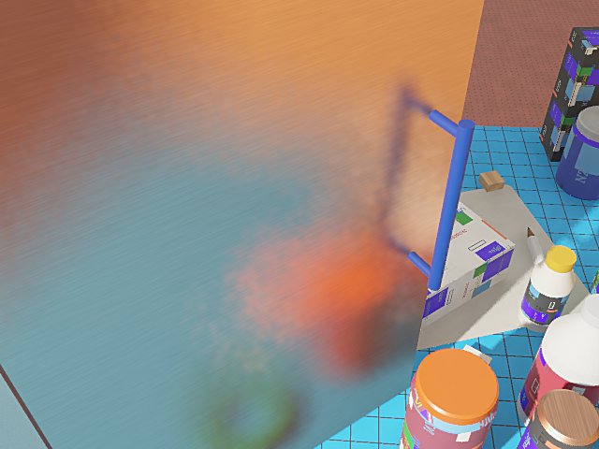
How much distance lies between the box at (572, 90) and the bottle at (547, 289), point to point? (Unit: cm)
34.7 centimeters
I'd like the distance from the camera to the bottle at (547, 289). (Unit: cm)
It's roughly 70.7 centimeters from the lens.
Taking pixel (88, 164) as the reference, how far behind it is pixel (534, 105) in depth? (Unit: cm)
Just about 194.8 centimeters.
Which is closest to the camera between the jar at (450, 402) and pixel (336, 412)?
The nearer one is the jar at (450, 402).
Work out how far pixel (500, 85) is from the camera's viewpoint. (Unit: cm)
Estimated at 234.7 centimeters.
